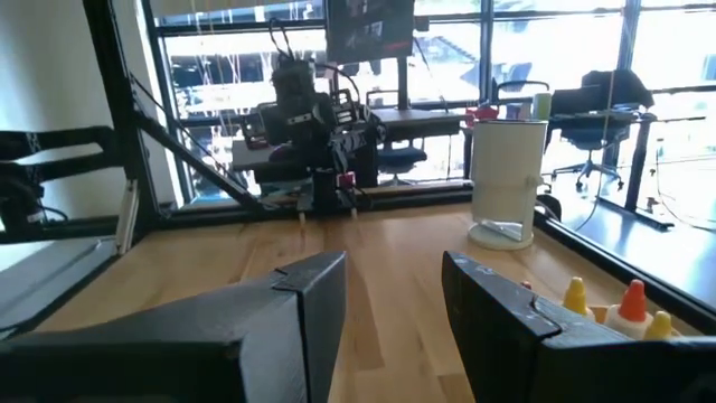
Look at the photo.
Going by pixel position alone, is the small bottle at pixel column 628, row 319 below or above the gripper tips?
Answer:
Below
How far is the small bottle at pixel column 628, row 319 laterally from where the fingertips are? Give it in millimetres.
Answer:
Right 160 millimetres
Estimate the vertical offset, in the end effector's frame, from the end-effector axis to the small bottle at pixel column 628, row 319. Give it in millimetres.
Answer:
Down 97 millimetres
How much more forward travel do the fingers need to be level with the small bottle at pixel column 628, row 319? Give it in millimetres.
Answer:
96 millimetres
